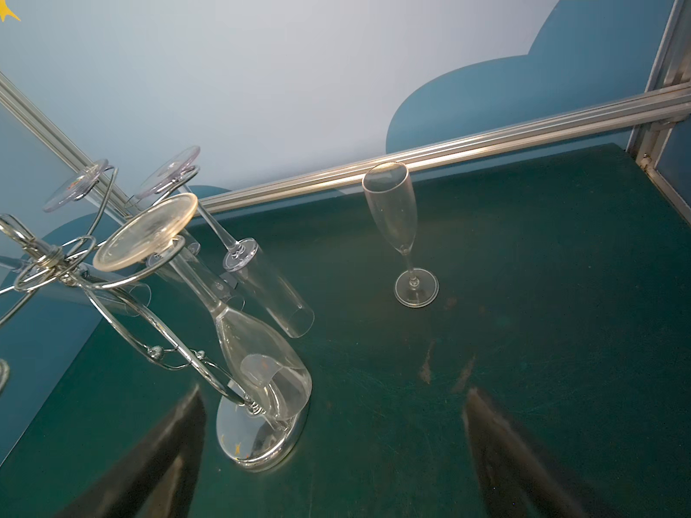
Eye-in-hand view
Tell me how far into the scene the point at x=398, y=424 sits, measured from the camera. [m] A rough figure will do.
0.37 m, roughly.
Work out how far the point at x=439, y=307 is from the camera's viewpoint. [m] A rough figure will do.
Its depth is about 0.44 m.
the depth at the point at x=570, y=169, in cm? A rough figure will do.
The camera is 51 cm from the point at x=570, y=169.
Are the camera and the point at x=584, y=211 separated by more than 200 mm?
yes
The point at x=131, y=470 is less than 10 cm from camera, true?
yes
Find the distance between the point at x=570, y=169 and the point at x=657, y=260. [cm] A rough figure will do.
I get 19 cm.
